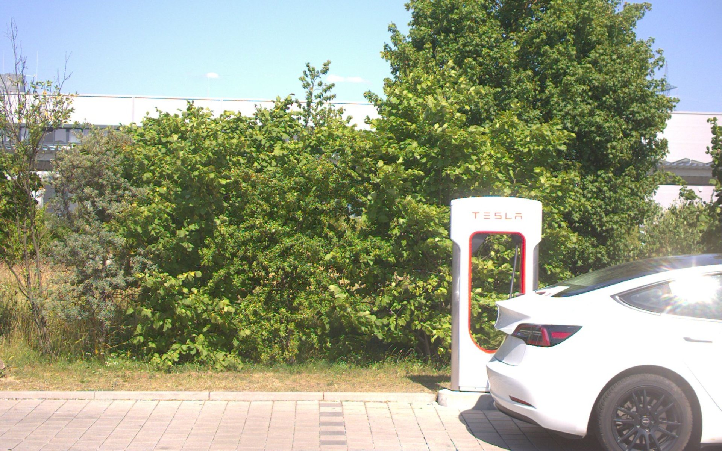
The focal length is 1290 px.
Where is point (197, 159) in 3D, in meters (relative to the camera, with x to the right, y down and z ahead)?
(-1.58, -0.60, 12.65)

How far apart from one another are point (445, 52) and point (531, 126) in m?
1.89

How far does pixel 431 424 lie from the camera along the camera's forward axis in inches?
415

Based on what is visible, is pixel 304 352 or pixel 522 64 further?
pixel 522 64

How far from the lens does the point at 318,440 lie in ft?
31.7

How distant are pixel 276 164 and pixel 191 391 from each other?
342cm

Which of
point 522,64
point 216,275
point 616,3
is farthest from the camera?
point 616,3

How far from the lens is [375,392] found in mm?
11853

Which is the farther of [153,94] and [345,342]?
[153,94]

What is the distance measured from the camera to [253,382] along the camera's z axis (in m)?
12.4

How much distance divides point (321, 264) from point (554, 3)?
5073 millimetres

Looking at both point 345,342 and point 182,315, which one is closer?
point 182,315

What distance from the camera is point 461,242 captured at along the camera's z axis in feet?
36.9

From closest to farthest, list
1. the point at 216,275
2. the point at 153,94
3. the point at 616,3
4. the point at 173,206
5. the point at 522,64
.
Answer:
the point at 173,206, the point at 216,275, the point at 522,64, the point at 616,3, the point at 153,94

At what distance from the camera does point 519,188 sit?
42.0ft

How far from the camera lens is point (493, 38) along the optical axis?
1610 centimetres

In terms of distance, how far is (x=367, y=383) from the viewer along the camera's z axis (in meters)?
12.5

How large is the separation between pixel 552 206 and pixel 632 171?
3.64 meters

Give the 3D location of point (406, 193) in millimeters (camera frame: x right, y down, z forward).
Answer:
(489, -280, 13139)

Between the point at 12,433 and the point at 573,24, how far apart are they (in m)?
8.83

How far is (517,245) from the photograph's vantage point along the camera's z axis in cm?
1344

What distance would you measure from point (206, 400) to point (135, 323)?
2896 mm

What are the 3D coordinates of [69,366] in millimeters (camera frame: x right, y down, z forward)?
(-2985, 1493, 13295)
